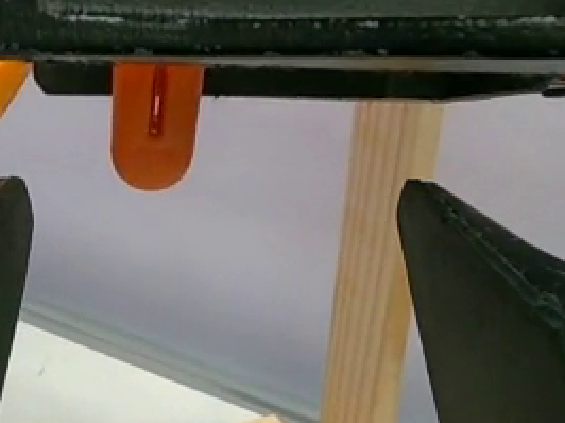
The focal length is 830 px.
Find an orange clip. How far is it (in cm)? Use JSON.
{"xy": [156, 98], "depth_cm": 13.1}
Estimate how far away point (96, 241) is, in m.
0.819
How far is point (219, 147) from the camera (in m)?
0.714
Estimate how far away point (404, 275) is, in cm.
41.5
